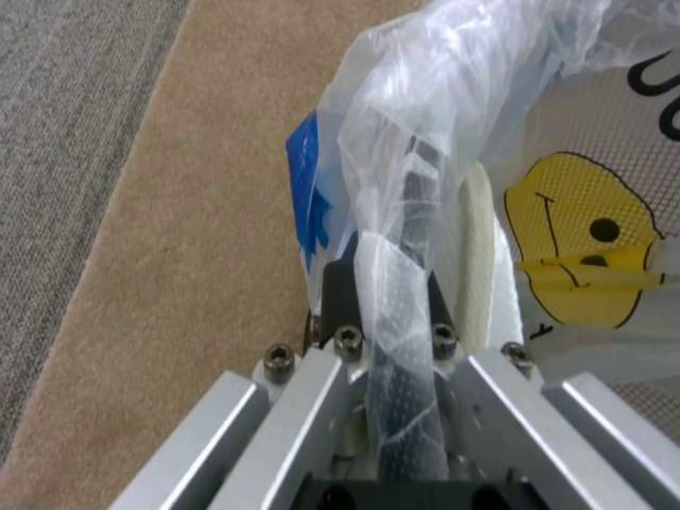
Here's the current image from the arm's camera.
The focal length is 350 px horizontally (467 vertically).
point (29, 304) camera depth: 14 inches
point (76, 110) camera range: 17 inches
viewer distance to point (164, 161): 17 inches
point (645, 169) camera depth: 7 inches
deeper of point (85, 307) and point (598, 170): point (85, 307)
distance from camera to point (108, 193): 16 inches
